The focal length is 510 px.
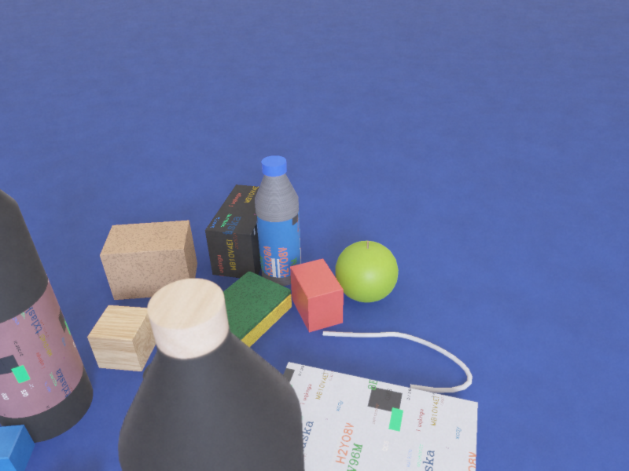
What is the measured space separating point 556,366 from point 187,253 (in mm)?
460

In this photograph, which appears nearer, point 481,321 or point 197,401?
point 197,401

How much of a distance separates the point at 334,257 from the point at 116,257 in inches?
11.63

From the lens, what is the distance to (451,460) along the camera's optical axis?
445 mm

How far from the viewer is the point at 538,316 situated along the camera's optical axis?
63.3 cm

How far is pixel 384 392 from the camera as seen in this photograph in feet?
1.660

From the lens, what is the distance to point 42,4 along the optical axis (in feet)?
7.910

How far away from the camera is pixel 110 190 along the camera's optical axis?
0.917 meters

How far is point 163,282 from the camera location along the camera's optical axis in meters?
0.663

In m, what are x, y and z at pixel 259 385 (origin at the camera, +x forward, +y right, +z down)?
(0.226, -0.025, 0.066)

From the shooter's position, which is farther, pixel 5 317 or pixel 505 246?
pixel 505 246

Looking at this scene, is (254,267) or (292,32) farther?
(292,32)

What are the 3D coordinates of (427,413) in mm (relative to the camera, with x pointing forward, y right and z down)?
(485, 107, 169)

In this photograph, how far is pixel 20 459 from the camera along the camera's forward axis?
471 millimetres

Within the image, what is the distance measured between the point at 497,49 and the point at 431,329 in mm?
1308

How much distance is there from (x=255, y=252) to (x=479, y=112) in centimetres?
75.4

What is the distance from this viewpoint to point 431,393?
1.652 ft
